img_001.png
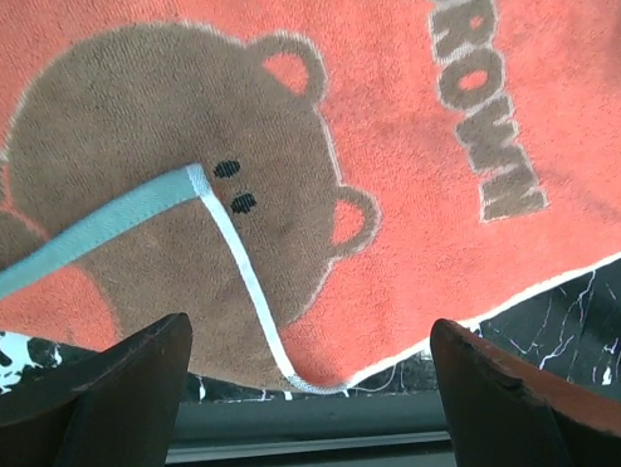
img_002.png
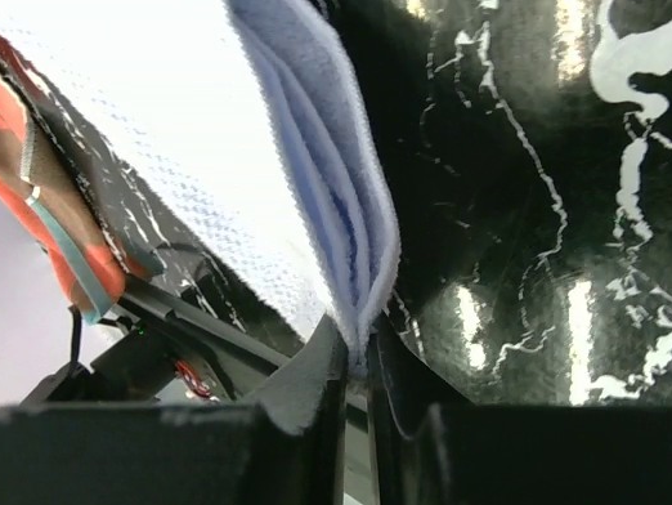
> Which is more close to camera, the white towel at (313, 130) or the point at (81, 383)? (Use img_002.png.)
white towel at (313, 130)
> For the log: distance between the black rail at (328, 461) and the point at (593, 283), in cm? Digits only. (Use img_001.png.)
20.0
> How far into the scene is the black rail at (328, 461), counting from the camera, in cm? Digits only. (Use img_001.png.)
28.6
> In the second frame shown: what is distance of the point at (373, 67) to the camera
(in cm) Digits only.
14.0
